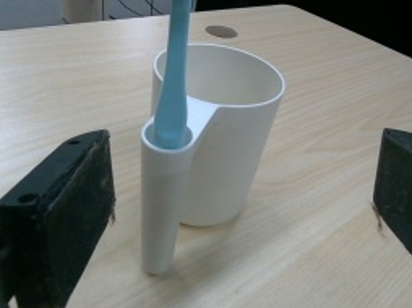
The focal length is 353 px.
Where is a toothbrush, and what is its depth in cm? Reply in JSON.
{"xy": [177, 65], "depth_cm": 11.8}
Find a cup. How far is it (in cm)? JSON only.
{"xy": [231, 130], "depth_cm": 17.8}
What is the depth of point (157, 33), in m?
0.486
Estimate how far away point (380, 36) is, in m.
1.124
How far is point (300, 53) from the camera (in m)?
0.506
